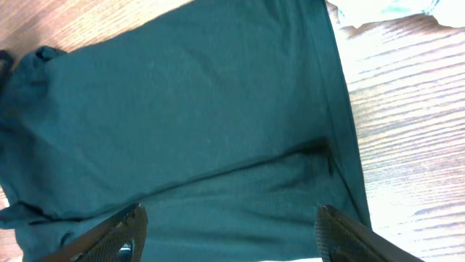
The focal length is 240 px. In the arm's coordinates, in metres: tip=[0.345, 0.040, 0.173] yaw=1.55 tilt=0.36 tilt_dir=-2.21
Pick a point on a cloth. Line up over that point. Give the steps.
Cloth: pixel (186, 119)
Going straight down, the gripper lands at: (278, 127)
Offset right in the image ≈ -0.116 m
Offset up in the image ≈ 0.002 m
Image right, in the arm's axes = (cos(yaw), sin(yaw)) = (cos(1.55), sin(1.55)) = (0.021, 1.000)
Image up, in the arm's axes = (-sin(yaw), cos(yaw)) = (-1.000, 0.021)
Move = offset right × image right + offset up × image up = -0.116 × (0.021, 1.000) + 0.002 × (-1.000, 0.021) = (-0.004, -0.116) m
Target = tip + move = (0.345, 0.040) + (-0.004, -0.116) = (0.341, -0.076) m
Length of the move = √((-0.004)² + (-0.116)²) = 0.116 m
Lined up to begin with (within 0.02 m)? 0.116 ≥ 0.02, so no
